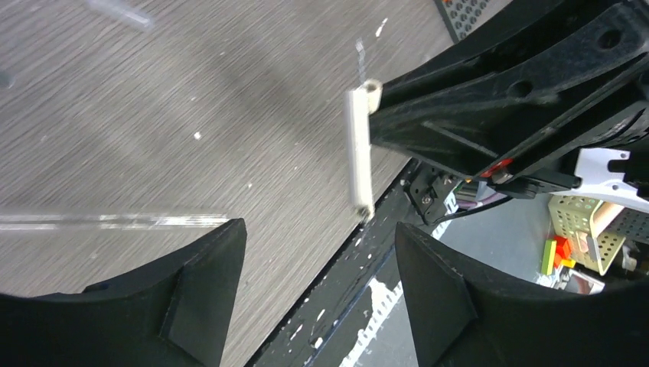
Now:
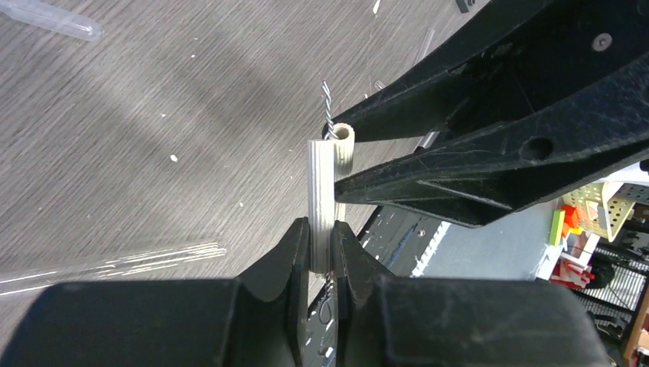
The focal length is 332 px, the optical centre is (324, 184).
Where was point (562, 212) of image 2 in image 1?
[553, 242]
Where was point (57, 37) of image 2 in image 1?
[121, 26]
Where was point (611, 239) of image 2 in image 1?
[602, 273]
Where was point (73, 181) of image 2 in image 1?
[114, 143]
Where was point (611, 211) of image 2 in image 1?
[602, 245]
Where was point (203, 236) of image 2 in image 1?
[215, 208]
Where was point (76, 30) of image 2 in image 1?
[135, 22]
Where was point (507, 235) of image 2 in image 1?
[497, 257]
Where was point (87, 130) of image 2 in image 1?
[131, 102]
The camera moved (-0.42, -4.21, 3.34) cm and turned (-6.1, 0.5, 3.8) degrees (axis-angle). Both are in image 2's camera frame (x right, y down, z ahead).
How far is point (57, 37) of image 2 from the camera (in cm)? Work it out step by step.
Same point in image 1: (121, 26)
Lens distortion: small
Corrected for the turn = (121, 26) rotated by (6.1, -0.5, -3.8) degrees = (93, -6)
Disparity in y = -6 − 37 = -43 px
Pixels from centre = -6 − 184 = -190 px
Depth = (focal length × move down − pixels from centre × move ahead) / disparity = (332 × (-4.21) − (-190) × 3.34) / (-43) = (-1397.72 − (-634.6)) / (-43) = -763.12 / (-43) = 17.7 cm
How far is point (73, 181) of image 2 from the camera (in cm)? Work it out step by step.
Same point in image 1: (114, 143)
Lens distortion: small
Corrected for the turn = (114, 143) rotated by (6.1, -0.5, -3.8) degrees = (103, 121)
Disparity in y = 121 − 181 = -60 px
Pixels from centre = 121 − 184 = -63 px
Depth = (focal length × move down − pixels from centre × move ahead) / disparity = (332 × (-4.21) − (-63) × 3.34) / (-60) = (-1397.72 − (-210.42)) / (-60) = -1187.3 / (-60) = 19.8 cm
